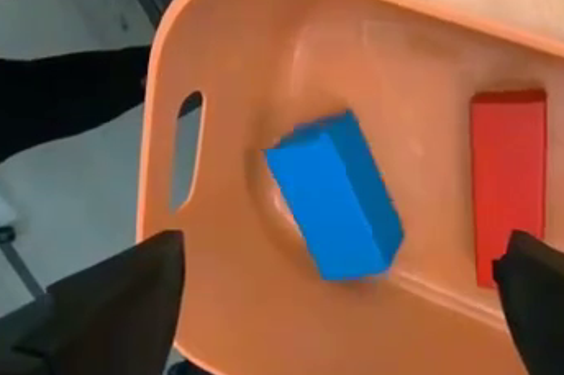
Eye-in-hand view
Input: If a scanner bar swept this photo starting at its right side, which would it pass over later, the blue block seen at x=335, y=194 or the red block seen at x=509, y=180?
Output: the blue block
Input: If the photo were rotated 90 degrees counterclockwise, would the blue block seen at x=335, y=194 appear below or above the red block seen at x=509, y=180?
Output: below
